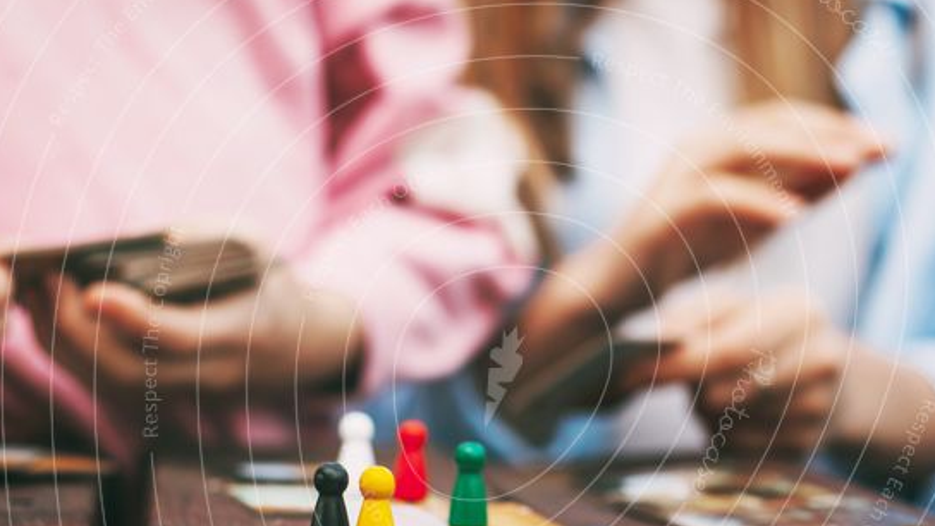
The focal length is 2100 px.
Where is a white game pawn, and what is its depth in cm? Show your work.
Position in the image: (356, 449)
Edges: (351, 516), (358, 411)
Apparent span = √((358 - 351)² + (516 - 411)²) = 105 px
True span ≈ 2.8 cm
Depth = focal length · true span / apparent span = 2100 · 2.8 / 105 = 56.0 cm
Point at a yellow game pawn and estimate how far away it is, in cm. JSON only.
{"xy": [375, 519], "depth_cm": 48.4}
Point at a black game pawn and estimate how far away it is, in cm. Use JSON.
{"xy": [330, 516], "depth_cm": 48.5}
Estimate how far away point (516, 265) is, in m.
0.73
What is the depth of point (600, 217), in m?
0.74
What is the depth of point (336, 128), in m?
0.72
